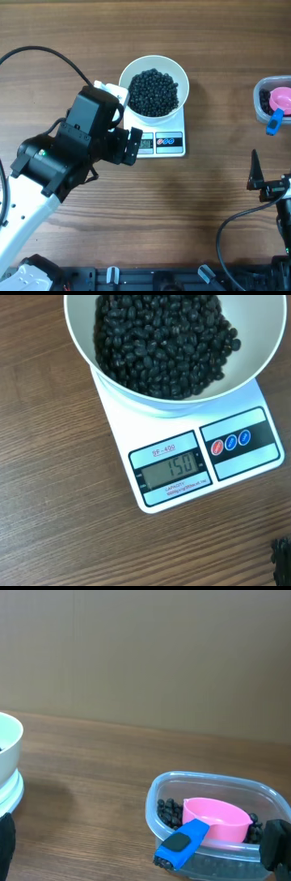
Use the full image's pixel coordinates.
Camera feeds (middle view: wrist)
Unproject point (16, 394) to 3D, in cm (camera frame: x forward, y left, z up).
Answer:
(31.7, 13.6, 4.8)

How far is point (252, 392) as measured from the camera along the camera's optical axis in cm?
30.2

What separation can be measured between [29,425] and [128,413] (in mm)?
106

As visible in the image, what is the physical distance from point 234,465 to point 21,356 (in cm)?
25.0

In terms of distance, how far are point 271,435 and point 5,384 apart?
27.7 cm

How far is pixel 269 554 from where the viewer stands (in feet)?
0.968

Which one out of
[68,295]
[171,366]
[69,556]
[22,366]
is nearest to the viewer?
[68,295]

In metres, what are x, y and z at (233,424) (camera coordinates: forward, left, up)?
(0.297, -0.085, 0.015)

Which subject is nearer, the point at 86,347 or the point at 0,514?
the point at 86,347

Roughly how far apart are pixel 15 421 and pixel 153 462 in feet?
0.488

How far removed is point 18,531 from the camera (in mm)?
290

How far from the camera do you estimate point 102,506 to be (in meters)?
0.298

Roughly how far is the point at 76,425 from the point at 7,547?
5.35 inches

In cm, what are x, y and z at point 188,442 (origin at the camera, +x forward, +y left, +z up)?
(29.2, -4.1, -0.2)

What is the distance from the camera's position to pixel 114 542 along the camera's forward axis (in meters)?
0.292

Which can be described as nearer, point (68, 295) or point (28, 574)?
point (68, 295)

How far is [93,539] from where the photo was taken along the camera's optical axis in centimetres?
29.2

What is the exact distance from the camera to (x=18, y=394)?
31.7 centimetres

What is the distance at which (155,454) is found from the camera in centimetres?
28.8

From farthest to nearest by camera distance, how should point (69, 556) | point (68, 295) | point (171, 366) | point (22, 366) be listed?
point (22, 366)
point (69, 556)
point (171, 366)
point (68, 295)

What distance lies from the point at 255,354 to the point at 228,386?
0.108 feet

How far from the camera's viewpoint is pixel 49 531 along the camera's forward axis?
0.956 ft

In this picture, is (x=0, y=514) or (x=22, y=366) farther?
(x=22, y=366)
